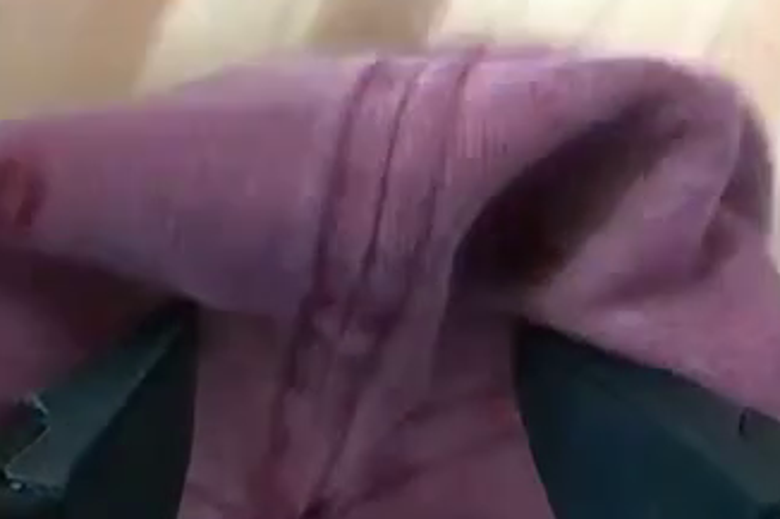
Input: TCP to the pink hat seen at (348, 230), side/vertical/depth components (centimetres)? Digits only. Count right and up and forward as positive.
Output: [-0.5, +1.9, -0.3]
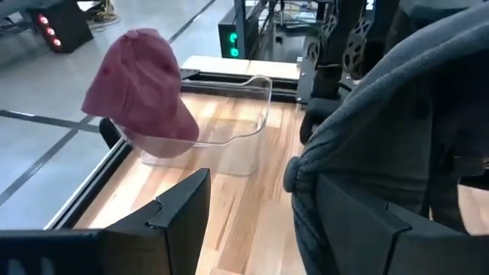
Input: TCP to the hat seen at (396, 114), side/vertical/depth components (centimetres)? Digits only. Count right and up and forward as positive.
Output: [+5.4, +3.0, +0.5]
